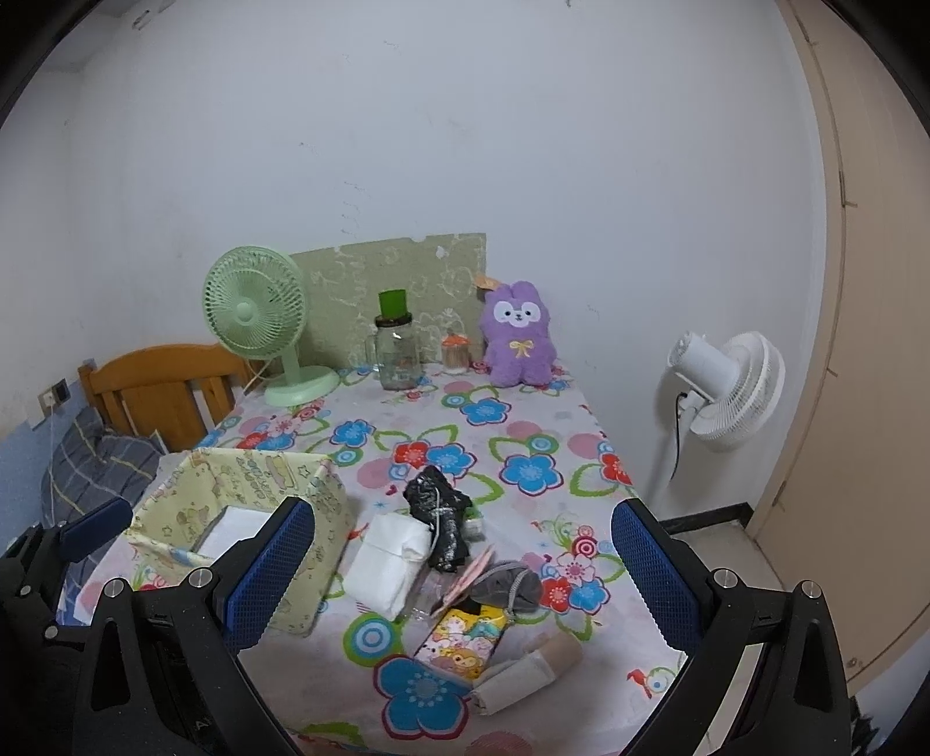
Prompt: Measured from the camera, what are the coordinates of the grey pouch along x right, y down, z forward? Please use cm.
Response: [3.9, 14.5, 24.9]

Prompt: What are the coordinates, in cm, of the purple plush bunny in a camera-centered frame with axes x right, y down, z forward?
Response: [10.2, -15.1, 66.8]

